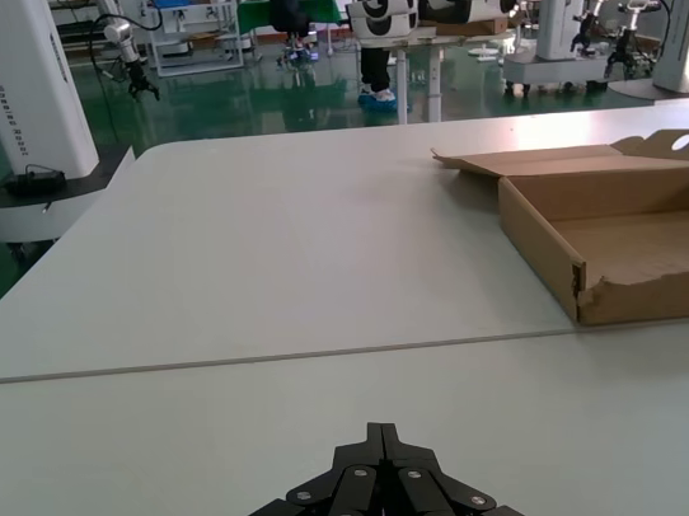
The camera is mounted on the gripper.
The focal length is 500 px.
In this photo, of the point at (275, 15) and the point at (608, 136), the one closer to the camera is the point at (608, 136).
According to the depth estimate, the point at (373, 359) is 36.9 centimeters from the camera.
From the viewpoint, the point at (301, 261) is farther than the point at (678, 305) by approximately 13.8 centimeters.
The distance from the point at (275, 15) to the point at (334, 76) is 76.1 centimeters.
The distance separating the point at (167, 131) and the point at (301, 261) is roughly 332.2 centimeters.
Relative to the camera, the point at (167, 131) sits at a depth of 347.2 centimeters.
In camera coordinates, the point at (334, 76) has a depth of 471.9 centimeters.
